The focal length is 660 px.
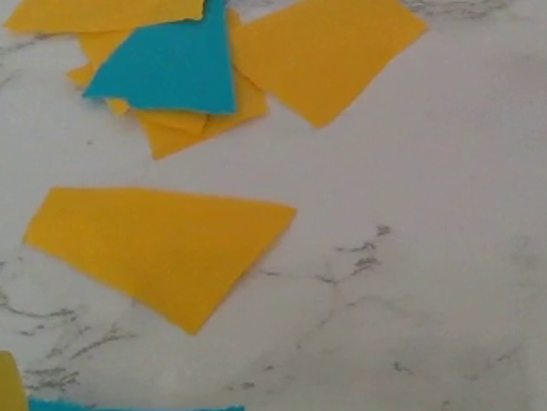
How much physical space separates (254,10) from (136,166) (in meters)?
0.070

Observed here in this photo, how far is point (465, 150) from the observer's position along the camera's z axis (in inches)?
7.22

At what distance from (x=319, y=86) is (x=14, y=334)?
106 mm

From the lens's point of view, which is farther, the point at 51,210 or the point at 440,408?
the point at 51,210

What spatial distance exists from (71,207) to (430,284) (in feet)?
0.321

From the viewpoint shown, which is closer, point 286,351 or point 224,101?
point 286,351

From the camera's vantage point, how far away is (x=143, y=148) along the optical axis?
19.5 centimetres

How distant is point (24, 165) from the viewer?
195 mm

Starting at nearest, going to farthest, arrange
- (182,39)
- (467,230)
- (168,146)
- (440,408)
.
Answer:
(440,408), (467,230), (168,146), (182,39)

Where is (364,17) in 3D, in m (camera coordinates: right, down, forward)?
(0.031, -0.063, 0.215)

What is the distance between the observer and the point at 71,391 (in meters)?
0.160

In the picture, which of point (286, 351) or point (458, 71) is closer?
point (286, 351)

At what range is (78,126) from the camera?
20.1 centimetres

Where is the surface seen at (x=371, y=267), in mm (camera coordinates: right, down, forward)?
(25, 15, 168)

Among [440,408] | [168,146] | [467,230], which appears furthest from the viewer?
[168,146]

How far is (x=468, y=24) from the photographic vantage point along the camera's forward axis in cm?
20.9

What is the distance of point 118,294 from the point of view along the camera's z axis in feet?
0.562

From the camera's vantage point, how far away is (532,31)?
8.07 inches

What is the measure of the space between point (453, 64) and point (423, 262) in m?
0.070

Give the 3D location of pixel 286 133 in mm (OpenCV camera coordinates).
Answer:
(4, -21, 192)

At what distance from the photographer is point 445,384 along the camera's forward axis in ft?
0.495

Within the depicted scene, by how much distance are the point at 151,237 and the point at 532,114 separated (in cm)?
11.4

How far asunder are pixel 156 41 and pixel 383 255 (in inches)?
4.08
